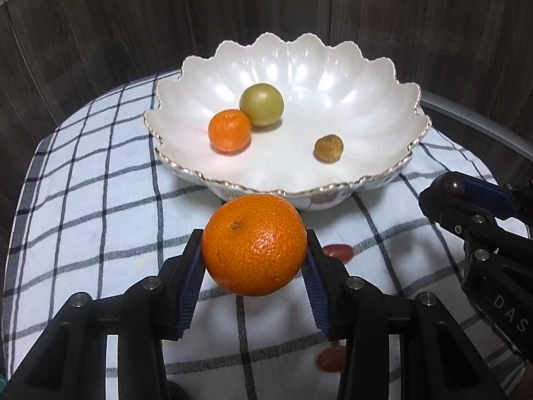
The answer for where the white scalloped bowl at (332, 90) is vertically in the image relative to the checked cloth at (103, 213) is up.
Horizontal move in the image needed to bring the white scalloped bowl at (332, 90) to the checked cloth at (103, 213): left.
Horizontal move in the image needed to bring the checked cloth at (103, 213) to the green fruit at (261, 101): right.
